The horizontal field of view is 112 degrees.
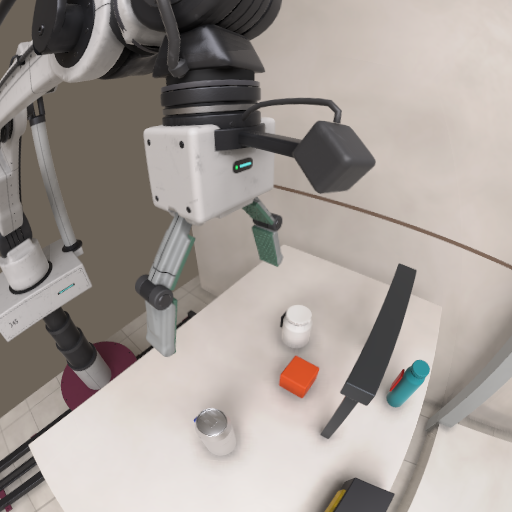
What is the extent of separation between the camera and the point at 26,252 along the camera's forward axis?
0.59 m

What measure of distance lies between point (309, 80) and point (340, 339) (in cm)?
89.7

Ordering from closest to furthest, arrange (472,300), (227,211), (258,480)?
(227,211)
(258,480)
(472,300)

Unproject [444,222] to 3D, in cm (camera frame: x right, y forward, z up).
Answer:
(67.6, 76.6, 12.0)

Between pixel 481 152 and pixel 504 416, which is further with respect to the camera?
pixel 504 416

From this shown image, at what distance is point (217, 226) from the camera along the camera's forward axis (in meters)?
1.55

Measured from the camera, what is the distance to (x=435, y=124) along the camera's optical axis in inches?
25.08

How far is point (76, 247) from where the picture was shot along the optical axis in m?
0.81

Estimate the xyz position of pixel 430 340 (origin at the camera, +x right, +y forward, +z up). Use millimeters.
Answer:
(467, 568, -226)

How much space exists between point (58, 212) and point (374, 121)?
1.14 metres

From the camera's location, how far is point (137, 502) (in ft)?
0.91

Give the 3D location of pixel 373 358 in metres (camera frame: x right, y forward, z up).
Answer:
(0.147, 0.288, -0.128)

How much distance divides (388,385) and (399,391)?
0.08 meters

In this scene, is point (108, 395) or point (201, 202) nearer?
point (201, 202)

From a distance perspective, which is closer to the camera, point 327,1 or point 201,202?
point 201,202

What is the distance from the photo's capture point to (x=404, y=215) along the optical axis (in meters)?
0.86

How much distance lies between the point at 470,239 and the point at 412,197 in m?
0.27

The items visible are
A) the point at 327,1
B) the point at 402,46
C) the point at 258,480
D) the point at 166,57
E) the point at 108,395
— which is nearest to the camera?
the point at 166,57

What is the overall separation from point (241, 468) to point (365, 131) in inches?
40.19

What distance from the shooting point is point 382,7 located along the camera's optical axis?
1.683ft

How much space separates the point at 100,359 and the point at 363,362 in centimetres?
117.7

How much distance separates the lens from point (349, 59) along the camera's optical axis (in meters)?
0.69

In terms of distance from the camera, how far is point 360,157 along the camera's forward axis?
91 mm
